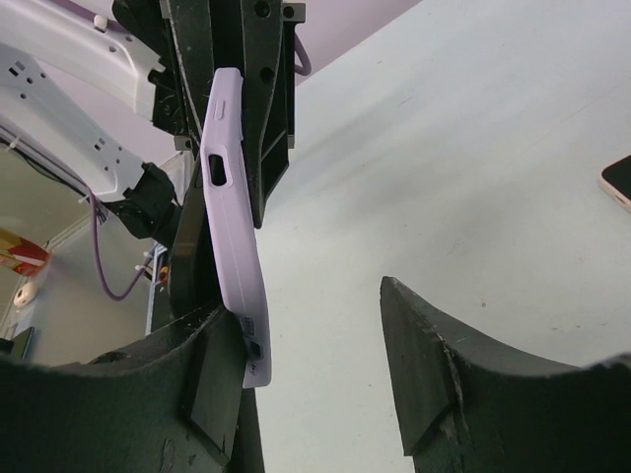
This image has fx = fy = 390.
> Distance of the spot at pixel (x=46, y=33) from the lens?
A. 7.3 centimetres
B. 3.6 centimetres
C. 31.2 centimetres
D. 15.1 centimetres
C
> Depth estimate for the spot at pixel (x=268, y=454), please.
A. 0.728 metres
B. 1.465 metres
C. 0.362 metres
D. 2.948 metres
C
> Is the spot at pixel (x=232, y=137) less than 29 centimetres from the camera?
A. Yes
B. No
A
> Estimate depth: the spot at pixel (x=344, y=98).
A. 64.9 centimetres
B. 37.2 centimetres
A
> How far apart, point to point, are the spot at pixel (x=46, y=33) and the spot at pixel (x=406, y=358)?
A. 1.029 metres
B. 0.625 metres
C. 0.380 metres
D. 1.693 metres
C
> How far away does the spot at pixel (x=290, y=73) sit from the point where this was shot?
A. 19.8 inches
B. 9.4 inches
B
